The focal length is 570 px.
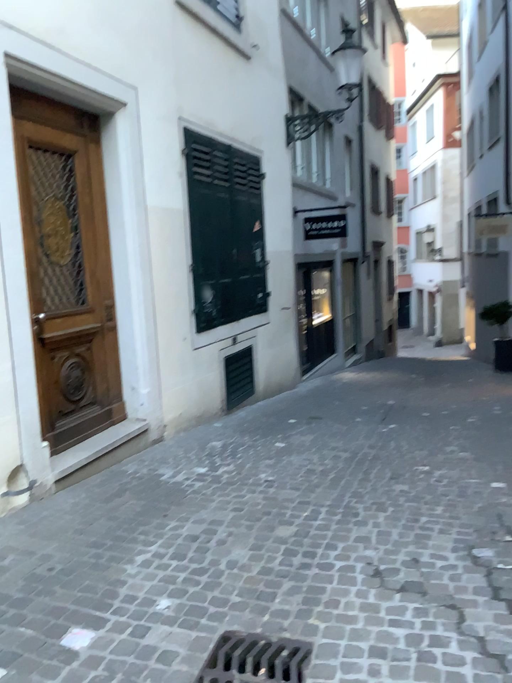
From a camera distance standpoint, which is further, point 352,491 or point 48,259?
point 48,259

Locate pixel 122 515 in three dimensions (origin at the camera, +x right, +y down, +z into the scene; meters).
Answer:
(-0.77, 1.05, 3.31)

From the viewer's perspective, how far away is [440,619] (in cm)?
220

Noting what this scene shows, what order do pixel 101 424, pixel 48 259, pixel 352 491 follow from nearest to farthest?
pixel 352 491 → pixel 48 259 → pixel 101 424

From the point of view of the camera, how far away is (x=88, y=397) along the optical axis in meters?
4.46

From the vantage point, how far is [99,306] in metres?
4.59

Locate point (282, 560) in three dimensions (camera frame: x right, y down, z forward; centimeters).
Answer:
(13, 109, 275)

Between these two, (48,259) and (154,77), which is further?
(154,77)

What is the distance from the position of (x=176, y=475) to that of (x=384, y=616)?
2089mm

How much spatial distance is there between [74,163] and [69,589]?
303 centimetres

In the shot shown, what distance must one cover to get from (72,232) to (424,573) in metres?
3.30

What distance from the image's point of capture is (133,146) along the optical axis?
4684 mm

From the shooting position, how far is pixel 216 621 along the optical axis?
7.58 ft

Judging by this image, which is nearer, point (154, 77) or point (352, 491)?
point (352, 491)

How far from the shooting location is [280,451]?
4.66m

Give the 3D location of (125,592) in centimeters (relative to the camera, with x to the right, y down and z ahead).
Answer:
(-57, 114, 251)

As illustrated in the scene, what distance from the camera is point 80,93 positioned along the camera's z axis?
4.04 metres

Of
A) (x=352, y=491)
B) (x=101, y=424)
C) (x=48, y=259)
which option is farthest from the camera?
(x=101, y=424)

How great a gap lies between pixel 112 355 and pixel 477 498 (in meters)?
2.97

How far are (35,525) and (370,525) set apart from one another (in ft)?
6.11

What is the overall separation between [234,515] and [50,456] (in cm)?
143

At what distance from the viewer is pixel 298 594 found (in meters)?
2.46

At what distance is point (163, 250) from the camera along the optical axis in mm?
4984
